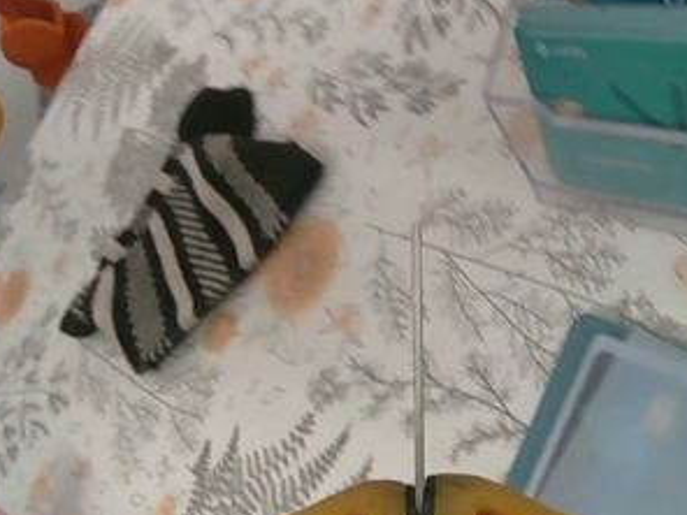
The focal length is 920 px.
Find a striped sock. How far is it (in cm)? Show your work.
Position in the image: (226, 196)
Opposite edges: (119, 345), (263, 143)
Size in pixels = √((263 − 119)² + (345 − 143)²) = 248 px
True size ≈ 12.1 cm
Depth = focal length × true size / size in pixels = 920 × 12.1 / 248 = 44.9 cm
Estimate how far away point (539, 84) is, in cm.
29.2
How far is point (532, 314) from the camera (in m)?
0.308
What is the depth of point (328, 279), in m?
0.385
